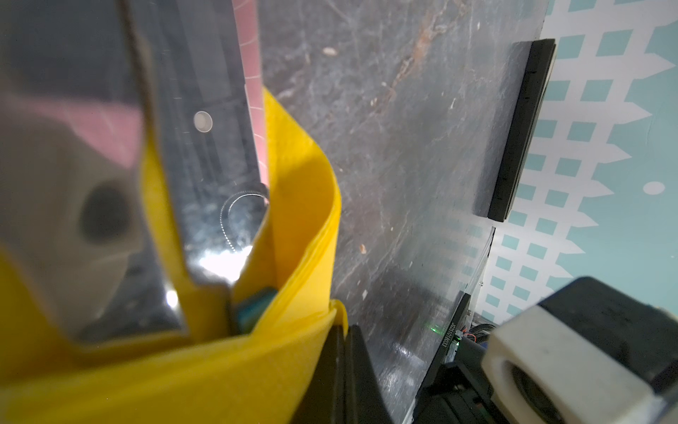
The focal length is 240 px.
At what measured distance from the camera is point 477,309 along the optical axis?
2.199ft

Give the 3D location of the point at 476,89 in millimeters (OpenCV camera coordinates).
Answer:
(97, -78, 172)

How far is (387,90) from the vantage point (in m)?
0.086

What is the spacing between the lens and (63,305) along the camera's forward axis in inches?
1.38

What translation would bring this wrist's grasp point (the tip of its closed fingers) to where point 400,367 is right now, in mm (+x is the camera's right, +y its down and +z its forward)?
(50, 79, 107)

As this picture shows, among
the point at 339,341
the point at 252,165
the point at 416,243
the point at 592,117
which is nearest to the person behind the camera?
the point at 252,165

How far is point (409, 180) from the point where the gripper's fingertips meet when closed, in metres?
0.075

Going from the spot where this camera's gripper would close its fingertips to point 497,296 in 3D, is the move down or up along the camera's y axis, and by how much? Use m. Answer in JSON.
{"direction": "down", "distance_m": 0.172}

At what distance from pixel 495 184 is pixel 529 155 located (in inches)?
6.33

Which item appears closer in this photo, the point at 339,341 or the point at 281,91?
the point at 281,91

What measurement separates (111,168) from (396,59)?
0.086 metres

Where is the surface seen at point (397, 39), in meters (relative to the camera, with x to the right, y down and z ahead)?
(0.019, -0.054, 0.083)

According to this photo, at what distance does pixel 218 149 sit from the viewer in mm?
47

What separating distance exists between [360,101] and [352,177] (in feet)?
0.076

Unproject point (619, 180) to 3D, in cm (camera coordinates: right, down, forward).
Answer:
(46.6, -3.8, 39.9)

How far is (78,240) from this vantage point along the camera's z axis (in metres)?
0.035

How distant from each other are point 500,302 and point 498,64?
0.612 m

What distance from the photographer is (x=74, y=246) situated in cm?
3.5

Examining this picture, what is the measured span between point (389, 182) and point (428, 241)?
0.085m

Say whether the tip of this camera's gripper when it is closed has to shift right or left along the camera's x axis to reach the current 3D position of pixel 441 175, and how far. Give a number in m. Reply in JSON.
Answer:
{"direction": "right", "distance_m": 0.065}

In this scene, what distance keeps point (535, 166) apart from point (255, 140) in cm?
57.9

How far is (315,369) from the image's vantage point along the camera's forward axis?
0.234ft

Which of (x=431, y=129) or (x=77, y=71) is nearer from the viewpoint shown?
(x=77, y=71)

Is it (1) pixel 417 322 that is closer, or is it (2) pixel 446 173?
(2) pixel 446 173

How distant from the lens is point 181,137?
4.2 centimetres

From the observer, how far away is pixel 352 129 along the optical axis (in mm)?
76

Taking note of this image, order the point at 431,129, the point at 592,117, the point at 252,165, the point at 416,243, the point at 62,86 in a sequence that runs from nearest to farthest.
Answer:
the point at 62,86
the point at 252,165
the point at 431,129
the point at 416,243
the point at 592,117
